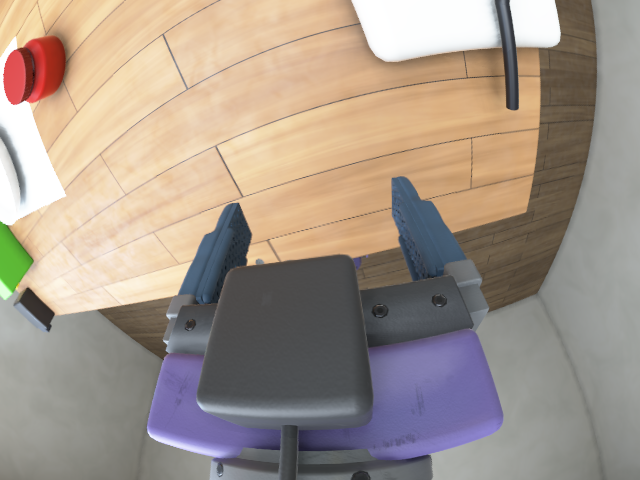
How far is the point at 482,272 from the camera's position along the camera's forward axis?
62.65 inches

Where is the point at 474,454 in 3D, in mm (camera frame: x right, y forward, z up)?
(1171, 1159, -1626)

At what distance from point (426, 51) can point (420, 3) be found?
5.0 centimetres

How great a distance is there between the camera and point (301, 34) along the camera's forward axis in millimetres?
197

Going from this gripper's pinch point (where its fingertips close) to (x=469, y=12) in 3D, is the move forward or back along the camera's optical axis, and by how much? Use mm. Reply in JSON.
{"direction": "back", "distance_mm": 20}

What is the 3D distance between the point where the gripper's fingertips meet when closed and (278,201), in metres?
0.186

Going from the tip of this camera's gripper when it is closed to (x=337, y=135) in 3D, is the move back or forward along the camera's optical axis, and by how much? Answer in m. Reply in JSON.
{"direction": "forward", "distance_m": 0.118}

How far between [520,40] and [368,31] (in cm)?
17.3

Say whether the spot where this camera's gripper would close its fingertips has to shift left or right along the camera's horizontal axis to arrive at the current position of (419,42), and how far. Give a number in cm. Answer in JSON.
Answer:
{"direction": "right", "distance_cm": 9.3}

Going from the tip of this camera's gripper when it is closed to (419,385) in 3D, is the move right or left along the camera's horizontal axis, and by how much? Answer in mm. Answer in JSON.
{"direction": "right", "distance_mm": 25}

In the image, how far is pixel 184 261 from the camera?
40.6cm

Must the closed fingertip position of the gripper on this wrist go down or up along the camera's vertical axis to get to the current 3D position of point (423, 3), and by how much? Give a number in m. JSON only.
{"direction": "up", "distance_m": 0.189}

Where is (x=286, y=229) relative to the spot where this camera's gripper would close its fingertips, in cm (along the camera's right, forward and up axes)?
(-4.7, 20.7, -0.5)

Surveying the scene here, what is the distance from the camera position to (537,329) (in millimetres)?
1642

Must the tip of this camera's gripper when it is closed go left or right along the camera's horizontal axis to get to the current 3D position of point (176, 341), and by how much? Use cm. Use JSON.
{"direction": "left", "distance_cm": 4.5}

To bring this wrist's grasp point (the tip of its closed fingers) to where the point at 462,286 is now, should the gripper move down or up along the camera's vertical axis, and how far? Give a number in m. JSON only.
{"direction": "down", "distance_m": 0.037}

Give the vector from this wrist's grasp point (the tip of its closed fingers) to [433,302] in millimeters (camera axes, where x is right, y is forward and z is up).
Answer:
(34, -91, -38)

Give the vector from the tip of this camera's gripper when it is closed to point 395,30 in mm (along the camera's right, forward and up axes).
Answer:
(68, 4, 164)

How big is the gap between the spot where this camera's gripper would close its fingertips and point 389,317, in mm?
103

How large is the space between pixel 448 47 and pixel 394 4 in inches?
2.67
